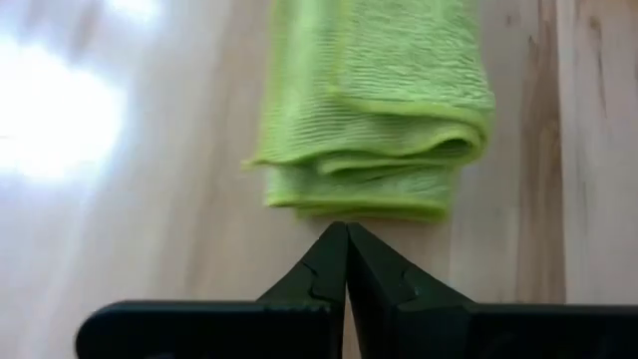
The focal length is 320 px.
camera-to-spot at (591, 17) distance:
15.1 cm
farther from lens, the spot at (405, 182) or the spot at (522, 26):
the spot at (522, 26)
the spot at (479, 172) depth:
13.9 cm
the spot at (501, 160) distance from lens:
13.9 cm
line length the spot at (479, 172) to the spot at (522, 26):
7.9 cm
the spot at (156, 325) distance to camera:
3.6 cm
